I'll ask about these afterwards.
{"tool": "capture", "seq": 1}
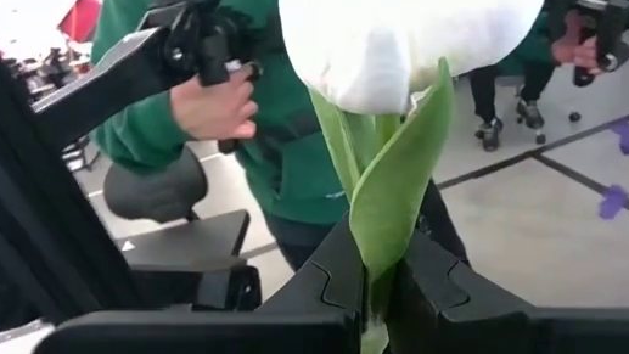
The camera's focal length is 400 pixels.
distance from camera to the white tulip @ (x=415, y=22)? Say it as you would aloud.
seven centimetres

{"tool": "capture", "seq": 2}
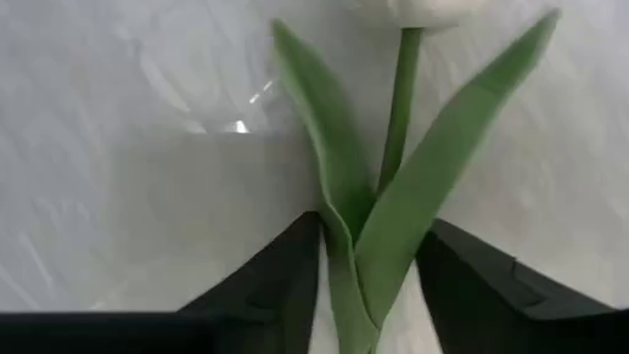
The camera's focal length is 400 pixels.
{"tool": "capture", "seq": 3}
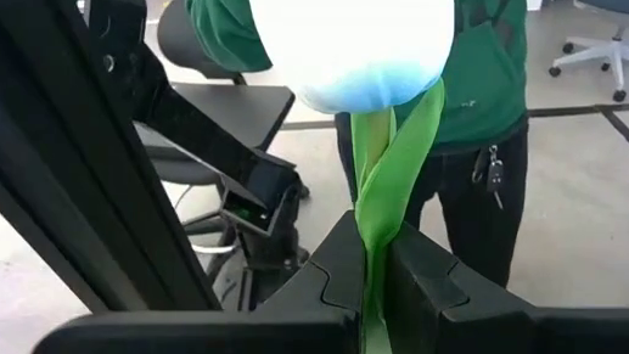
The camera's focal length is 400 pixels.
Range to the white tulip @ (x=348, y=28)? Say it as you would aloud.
eight centimetres

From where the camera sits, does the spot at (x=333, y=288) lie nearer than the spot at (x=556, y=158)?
yes

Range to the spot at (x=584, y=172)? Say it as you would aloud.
one hundred seventy-five centimetres

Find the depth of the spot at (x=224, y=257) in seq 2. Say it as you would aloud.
twelve centimetres

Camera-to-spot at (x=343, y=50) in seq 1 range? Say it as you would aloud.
seven centimetres

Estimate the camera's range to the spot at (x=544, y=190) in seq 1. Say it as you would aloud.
two hundred one centimetres

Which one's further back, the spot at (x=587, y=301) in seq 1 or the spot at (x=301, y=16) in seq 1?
the spot at (x=587, y=301) in seq 1

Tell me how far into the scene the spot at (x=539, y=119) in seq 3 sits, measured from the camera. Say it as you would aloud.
two hundred seven centimetres

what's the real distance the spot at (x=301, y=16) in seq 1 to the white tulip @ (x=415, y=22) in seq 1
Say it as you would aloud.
two centimetres

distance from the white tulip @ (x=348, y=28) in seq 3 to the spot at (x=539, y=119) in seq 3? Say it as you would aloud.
two hundred thirty-five centimetres

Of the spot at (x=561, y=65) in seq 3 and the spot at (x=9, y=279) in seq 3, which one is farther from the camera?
the spot at (x=561, y=65) in seq 3

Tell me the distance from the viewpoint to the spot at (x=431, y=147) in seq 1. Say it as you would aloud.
seven centimetres

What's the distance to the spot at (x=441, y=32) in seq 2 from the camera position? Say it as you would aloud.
ten centimetres

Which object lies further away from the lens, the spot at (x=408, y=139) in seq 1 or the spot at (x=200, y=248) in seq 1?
the spot at (x=200, y=248) in seq 1

